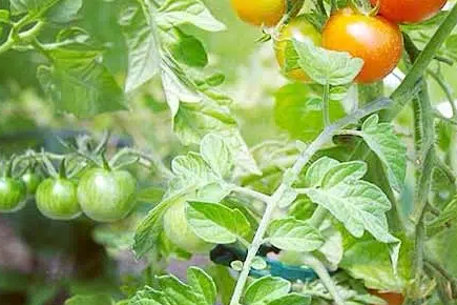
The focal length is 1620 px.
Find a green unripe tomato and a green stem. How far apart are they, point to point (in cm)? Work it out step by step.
Green unripe tomato: at (106, 194), depth ≈ 64.9 cm
Green stem: at (337, 300), depth ≈ 61.0 cm
Gap in the image plane ≈ 9.9 cm
Depth gap = 64.9 - 61.0 = 3.9 cm
Total distance = √(gap in the image plane² + depth gap²) = √(9.9² + 3.9²) = 10.6 cm
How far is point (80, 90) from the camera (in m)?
0.695
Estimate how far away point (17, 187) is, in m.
0.676
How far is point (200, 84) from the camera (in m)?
0.642
